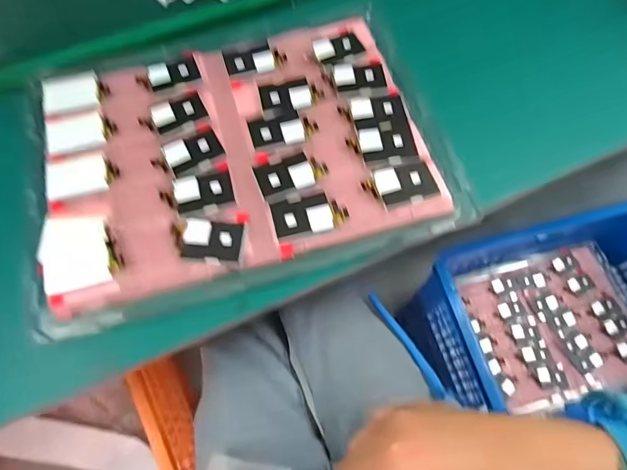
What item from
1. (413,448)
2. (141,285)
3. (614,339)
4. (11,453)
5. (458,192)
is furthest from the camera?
(614,339)

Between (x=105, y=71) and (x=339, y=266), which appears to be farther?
(x=105, y=71)

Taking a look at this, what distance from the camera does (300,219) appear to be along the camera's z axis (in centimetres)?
33.2

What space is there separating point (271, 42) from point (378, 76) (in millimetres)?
108

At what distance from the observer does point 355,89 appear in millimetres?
384

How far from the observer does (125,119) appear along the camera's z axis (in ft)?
1.195

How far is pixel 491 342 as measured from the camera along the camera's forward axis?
30.82 inches

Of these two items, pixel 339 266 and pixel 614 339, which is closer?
pixel 339 266

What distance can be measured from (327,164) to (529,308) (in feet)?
2.022

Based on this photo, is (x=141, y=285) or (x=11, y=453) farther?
(x=11, y=453)

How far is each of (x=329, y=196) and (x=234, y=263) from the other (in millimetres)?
90

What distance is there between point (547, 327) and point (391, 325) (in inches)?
14.20

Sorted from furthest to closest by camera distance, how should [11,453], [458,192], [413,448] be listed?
[11,453] > [458,192] > [413,448]

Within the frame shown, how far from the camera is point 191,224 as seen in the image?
329mm

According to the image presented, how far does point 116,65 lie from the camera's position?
38.6 cm

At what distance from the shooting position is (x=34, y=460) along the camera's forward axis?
733 mm

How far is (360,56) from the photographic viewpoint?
1.308 ft

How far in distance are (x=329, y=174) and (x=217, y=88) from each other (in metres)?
0.136

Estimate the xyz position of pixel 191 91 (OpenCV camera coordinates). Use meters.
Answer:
(-0.111, -0.131, 0.377)

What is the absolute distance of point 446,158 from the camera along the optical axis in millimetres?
366

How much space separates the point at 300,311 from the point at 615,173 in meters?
0.934

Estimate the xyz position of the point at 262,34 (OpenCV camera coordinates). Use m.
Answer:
(-0.052, -0.205, 0.422)

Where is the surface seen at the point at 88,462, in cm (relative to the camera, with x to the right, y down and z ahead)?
(-40.0, 39.9, 78.0)
